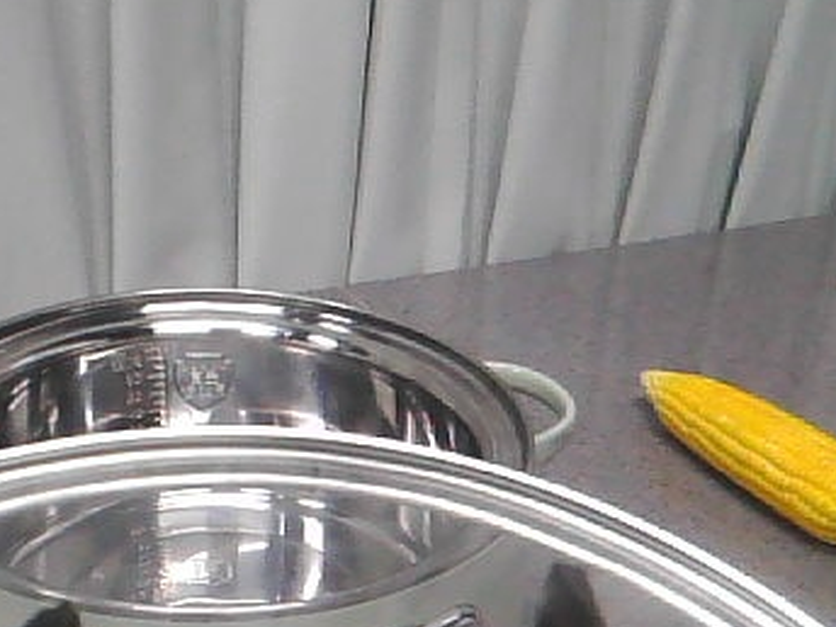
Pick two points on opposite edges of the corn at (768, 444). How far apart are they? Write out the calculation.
Physical size ≈ 5.1 cm
Opposite edges: (740, 490), (789, 412)
Apparent size = √((789 - 740)² + (490 - 412)²) = 92 px
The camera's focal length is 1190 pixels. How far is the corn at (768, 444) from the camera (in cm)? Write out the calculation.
Distance from the camera = focal length · physical size / apparent size = 1190 · 5.1 / 92 = 66.0 cm
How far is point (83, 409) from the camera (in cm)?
50.2
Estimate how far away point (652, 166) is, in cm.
100.4
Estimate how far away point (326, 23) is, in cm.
80.4
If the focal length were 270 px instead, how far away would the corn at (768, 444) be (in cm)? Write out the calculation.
Distance from the camera = focal length · physical size / apparent size = 270 · 5.1 / 92 = 15.0 cm
